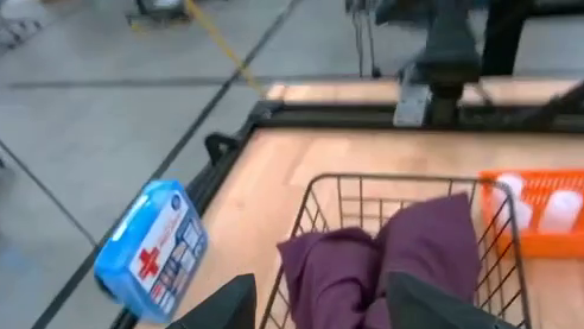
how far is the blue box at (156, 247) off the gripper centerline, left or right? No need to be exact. Left by 0.17 meters.
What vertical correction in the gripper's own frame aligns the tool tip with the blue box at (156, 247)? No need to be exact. Down by 0.14 meters.
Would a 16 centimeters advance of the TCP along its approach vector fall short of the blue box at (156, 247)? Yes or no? Yes.
